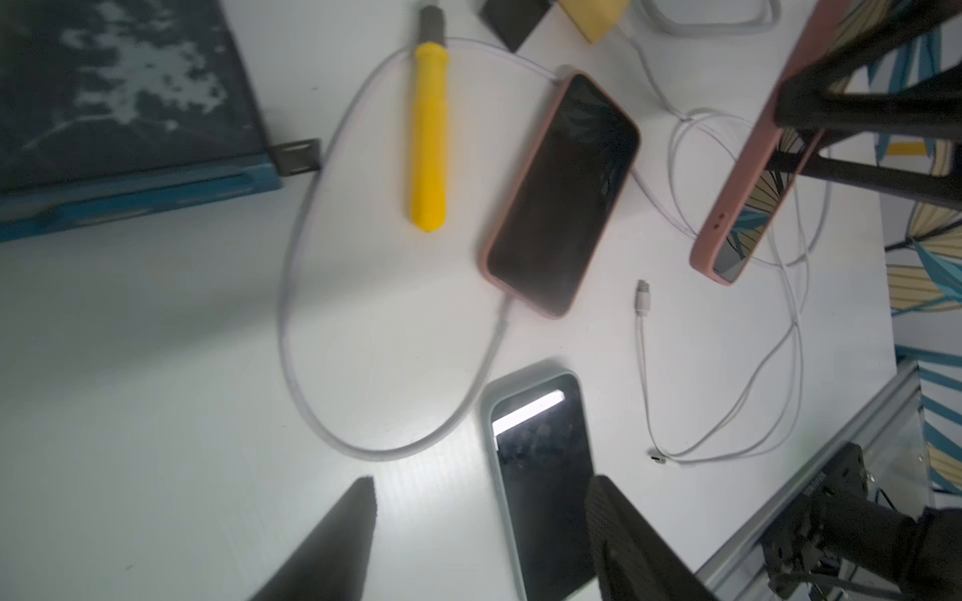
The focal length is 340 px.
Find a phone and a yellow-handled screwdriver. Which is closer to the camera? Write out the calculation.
Phone: pixel (539, 249), depth ~ 21.8 cm
Yellow-handled screwdriver: pixel (429, 132), depth ~ 18.3 cm
Compare the depths: 18.3 < 21.8
Closer: yellow-handled screwdriver
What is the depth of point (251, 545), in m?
0.17
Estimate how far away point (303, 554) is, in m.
0.07
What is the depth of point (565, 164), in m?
0.22
